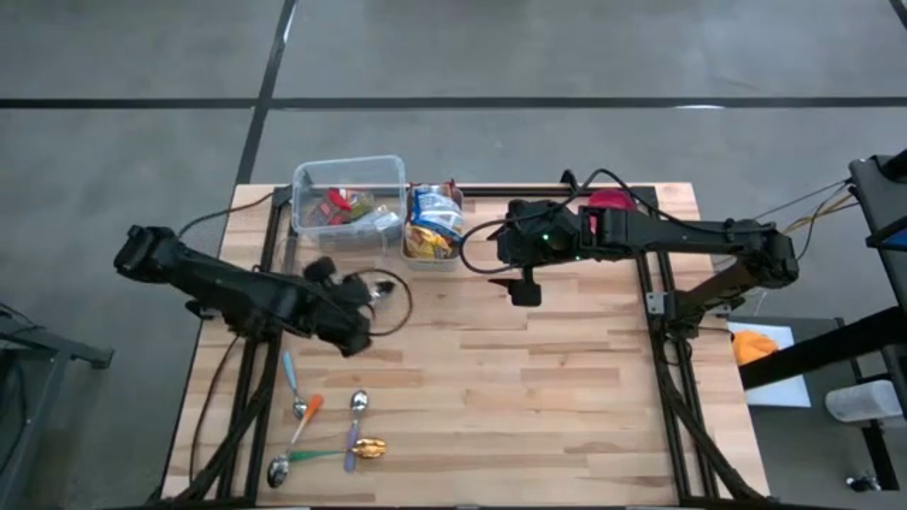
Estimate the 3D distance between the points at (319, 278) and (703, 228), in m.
0.64
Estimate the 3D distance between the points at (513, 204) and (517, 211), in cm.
1.6
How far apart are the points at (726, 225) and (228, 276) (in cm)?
72.4
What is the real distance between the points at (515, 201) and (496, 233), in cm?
7.5
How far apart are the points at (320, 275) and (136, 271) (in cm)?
27.7
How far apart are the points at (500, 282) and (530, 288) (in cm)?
6.4
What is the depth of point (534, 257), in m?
0.74
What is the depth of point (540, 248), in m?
0.74
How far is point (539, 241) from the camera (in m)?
0.75
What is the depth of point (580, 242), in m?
0.67
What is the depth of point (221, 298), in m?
0.84
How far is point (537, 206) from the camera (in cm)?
68.1
